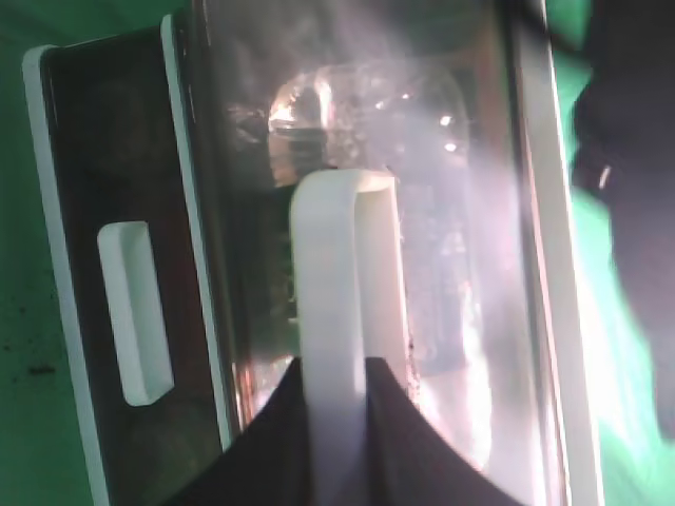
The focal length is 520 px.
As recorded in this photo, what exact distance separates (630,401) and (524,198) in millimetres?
320

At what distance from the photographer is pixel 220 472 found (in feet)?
0.231

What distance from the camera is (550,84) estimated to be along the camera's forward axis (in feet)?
0.850

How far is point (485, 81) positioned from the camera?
0.884ft

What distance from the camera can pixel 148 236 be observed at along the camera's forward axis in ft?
1.007

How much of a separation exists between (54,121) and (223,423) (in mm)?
208

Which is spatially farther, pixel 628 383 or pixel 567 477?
pixel 628 383

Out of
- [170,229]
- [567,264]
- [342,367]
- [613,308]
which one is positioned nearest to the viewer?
[342,367]

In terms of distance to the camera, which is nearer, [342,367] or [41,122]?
[342,367]

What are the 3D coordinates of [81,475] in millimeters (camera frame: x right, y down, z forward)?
(-155, 146, 314)

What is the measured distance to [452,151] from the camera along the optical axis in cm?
27.2

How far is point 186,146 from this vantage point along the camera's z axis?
0.299 meters

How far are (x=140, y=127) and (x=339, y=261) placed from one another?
254mm

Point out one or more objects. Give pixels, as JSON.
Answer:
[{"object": "clear water bottle", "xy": [405, 129]}]

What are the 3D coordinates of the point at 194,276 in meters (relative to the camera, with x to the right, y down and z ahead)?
(-0.085, 0.025, 0.302)

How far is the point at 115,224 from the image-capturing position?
283 millimetres

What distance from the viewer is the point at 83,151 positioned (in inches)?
12.44
